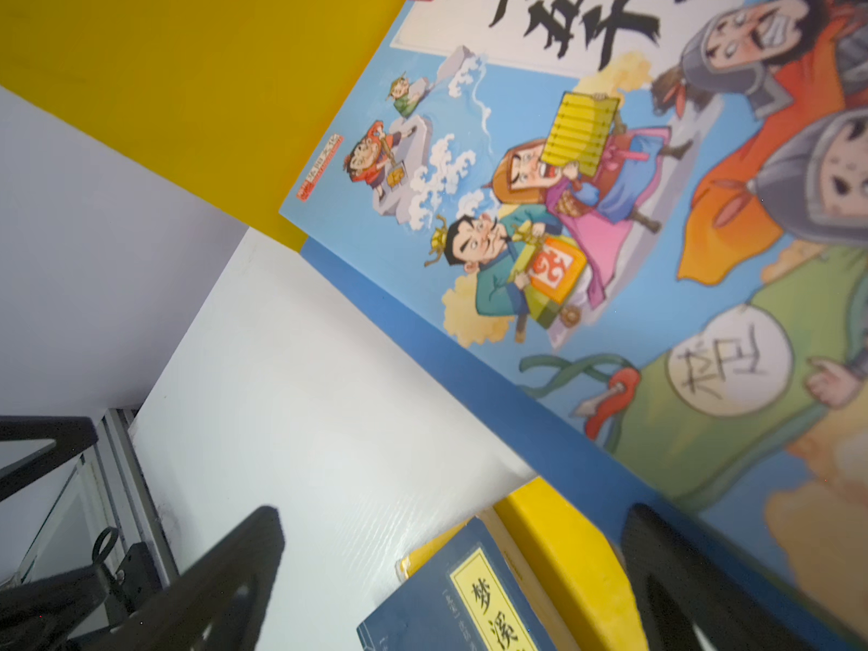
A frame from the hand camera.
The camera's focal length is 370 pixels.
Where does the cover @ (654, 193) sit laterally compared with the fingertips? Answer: 0.054 metres to the right
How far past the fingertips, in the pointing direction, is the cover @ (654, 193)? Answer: 0.038 metres
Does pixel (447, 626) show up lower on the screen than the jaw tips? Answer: yes
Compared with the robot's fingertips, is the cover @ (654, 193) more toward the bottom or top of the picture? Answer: top
